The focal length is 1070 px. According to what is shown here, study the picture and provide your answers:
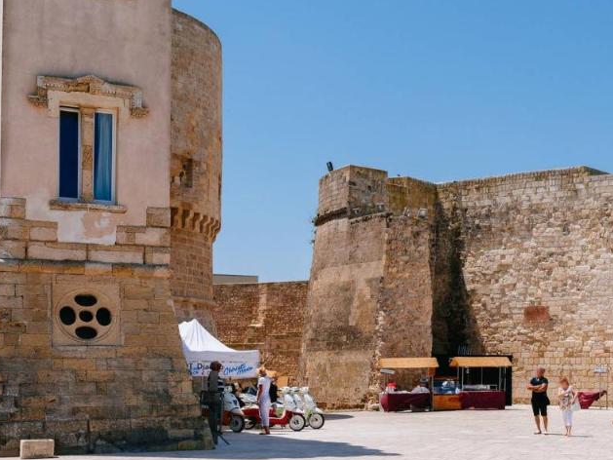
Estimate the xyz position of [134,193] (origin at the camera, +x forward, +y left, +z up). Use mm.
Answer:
(16685, 2645, 570)

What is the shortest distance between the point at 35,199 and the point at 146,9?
3.49 metres

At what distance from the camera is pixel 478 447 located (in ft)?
56.8

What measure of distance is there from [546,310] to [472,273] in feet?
10.2

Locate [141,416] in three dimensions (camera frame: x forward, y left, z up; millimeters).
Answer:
(16079, 2401, -2730)

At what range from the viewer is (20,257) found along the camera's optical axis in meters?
15.9

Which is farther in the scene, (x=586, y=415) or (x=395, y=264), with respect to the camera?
(x=395, y=264)

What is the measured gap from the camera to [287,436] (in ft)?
65.6

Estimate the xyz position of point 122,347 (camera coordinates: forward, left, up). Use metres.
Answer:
(16.32, 2.74, -1.74)

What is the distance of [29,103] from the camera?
16113mm

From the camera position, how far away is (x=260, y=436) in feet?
65.2

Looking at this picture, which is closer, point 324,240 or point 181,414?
point 181,414

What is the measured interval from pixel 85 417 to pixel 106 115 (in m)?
4.55

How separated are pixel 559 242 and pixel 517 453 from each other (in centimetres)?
1699

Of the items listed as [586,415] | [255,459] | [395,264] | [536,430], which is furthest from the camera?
[395,264]

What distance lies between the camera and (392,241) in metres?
33.1

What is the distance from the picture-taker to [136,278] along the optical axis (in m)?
16.6

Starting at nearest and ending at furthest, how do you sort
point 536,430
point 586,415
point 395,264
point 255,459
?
point 255,459 → point 536,430 → point 586,415 → point 395,264

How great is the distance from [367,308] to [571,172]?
7.59m

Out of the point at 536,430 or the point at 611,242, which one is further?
the point at 611,242

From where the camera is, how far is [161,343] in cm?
1664

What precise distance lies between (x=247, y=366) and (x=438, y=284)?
1653 cm

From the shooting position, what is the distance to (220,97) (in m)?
27.4
